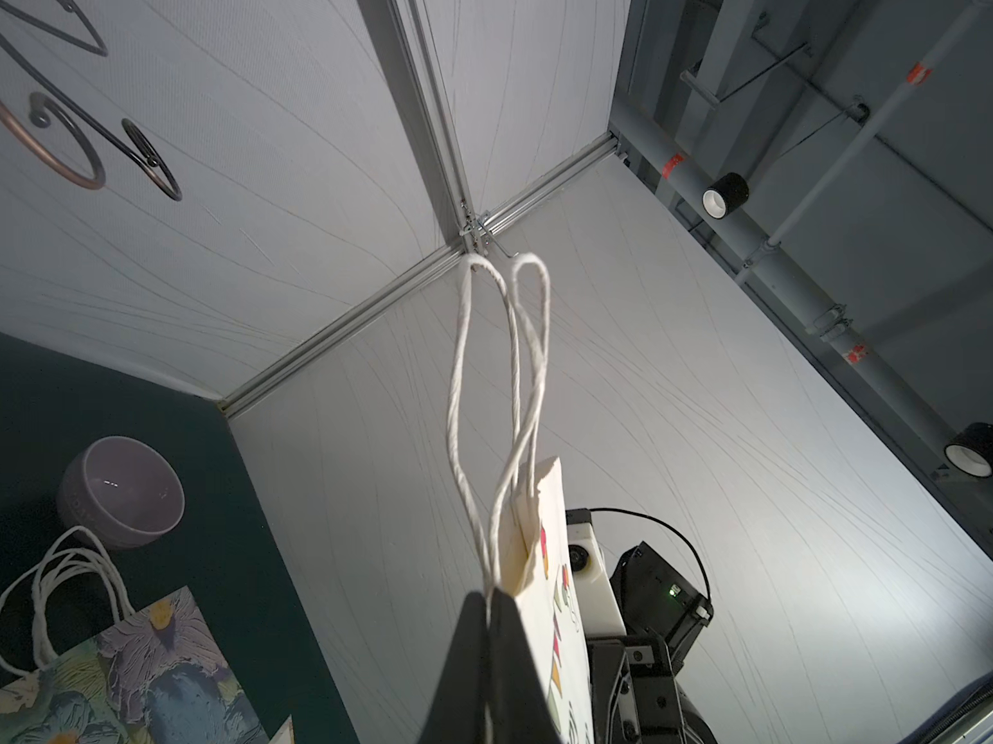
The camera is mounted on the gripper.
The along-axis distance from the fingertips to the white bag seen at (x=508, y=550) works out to 22 millimeters.
